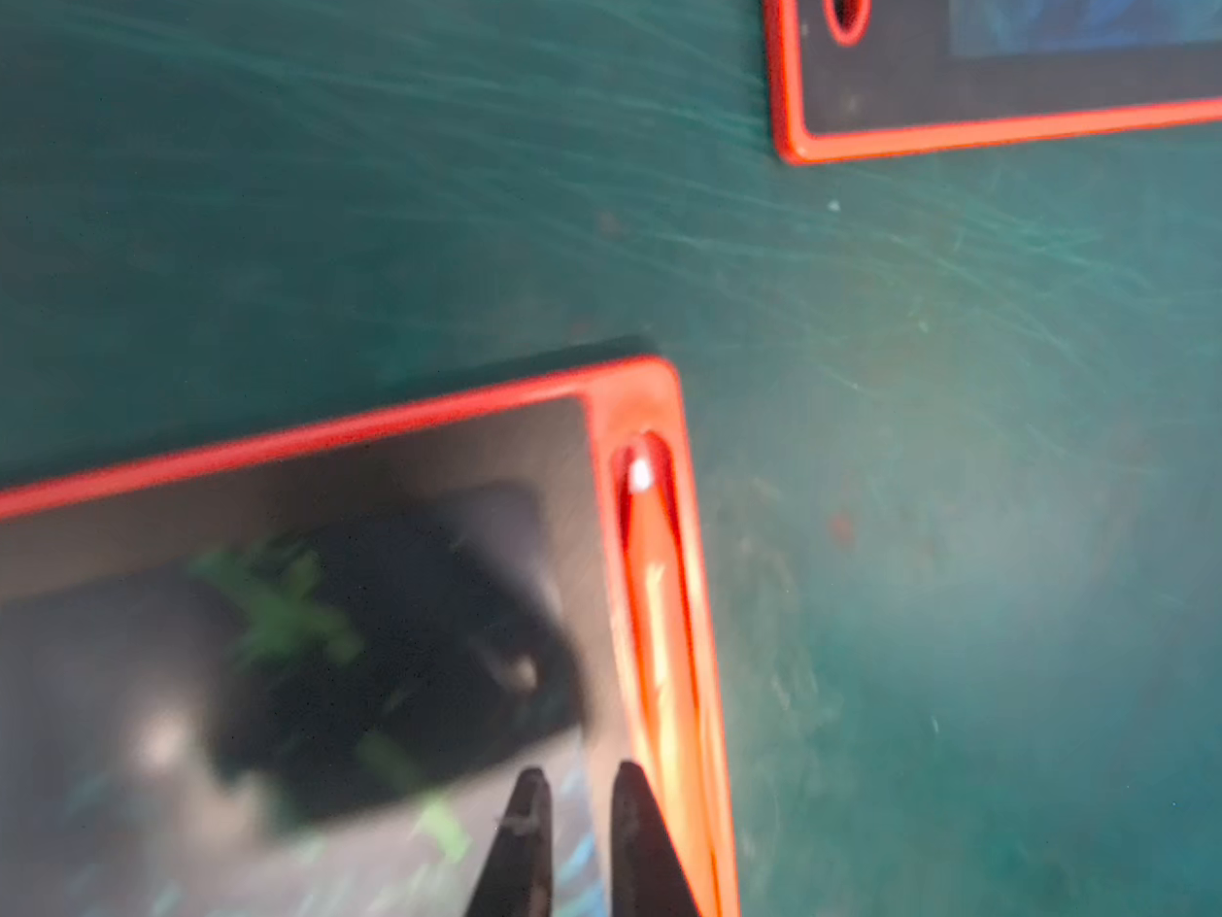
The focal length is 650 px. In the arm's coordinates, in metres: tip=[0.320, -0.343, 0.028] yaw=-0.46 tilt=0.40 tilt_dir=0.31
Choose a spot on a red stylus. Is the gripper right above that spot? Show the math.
Red stylus: pixel (653, 632)
Where the gripper would land: (559, 711)
Offset right in the picture ≈ 0.017 m
Offset up in the picture ≈ 0.012 m
Picture right, in the arm's axes = (cos(yaw), sin(yaw)) = (cos(-0.46), sin(-0.46)) = (0.896, -0.444)
Picture up, in the arm's axes = (-sin(yaw), cos(yaw)) = (0.444, 0.896)
Move = offset right × picture right + offset up × picture up = 0.017 × (0.896, -0.444) + 0.012 × (0.444, 0.896) = (0.021, 0.003) m
New position = tip + move = (0.320, -0.343) + (0.021, 0.003) = (0.341, -0.340) m
Length of the move = √(0.021² + 0.003²) = 0.021 m
Lined up (within 0.02 m)? 0.021 ≥ 0.02, so no
